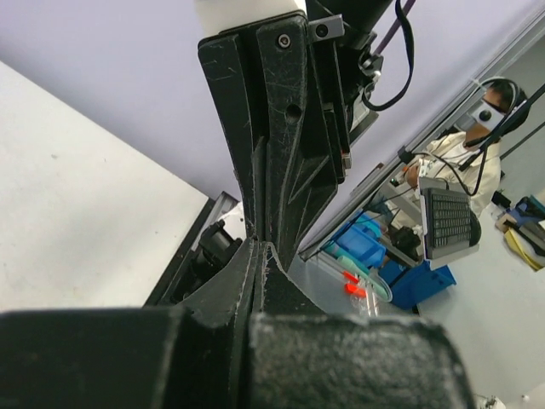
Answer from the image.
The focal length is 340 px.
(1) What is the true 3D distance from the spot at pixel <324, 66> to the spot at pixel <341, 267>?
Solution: roughly 93.8 cm
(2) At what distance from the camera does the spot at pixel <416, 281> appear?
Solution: roughly 266.5 cm
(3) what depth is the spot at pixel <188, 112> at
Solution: roughly 83.7 cm
